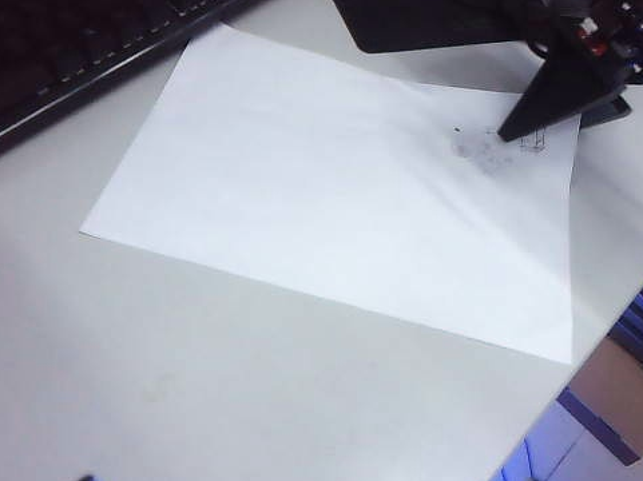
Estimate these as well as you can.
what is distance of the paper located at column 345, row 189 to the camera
Somewhere near 402 mm.
